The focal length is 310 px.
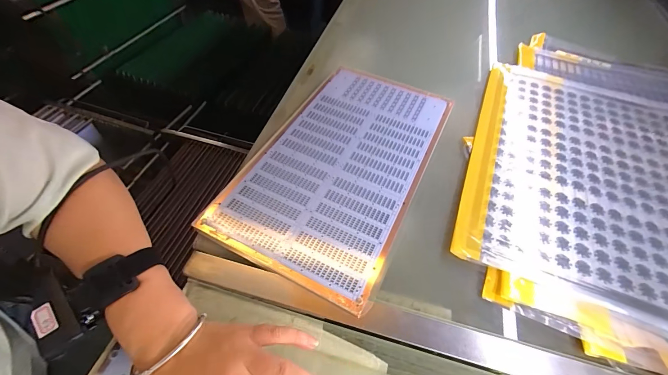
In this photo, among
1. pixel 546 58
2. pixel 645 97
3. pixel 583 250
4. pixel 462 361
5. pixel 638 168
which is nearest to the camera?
pixel 462 361

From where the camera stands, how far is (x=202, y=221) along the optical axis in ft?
1.20

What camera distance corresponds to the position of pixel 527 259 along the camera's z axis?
1.121ft

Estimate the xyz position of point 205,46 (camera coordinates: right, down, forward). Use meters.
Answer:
(-0.474, -0.519, 1.131)

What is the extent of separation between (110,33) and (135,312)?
1190 mm

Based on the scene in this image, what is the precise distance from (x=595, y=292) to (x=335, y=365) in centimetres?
27.9

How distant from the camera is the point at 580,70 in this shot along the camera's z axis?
580 mm

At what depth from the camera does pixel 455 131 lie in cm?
47.9

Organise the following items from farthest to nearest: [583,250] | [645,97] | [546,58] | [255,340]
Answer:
[546,58]
[645,97]
[583,250]
[255,340]

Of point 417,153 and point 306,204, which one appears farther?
point 417,153

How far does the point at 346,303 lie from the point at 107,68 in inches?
45.01

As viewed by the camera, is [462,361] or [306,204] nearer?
[462,361]

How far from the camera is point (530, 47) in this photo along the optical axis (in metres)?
0.63

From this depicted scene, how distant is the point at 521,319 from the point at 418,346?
4.40 inches

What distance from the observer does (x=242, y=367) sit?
24.4cm

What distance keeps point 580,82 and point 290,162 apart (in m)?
0.54

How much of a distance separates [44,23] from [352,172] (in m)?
1.16

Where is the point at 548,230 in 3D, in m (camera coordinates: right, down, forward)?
(0.253, 0.051, 0.361)

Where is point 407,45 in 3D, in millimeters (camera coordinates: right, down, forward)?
(281, -542, 1170)

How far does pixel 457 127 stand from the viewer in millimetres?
484

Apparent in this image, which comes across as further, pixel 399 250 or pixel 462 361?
pixel 399 250

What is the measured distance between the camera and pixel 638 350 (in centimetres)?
28.9

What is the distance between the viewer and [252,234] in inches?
14.14
